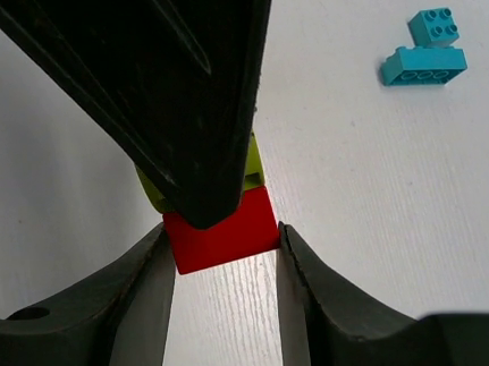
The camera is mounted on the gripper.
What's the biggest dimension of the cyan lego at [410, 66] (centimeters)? 7.1 centimeters
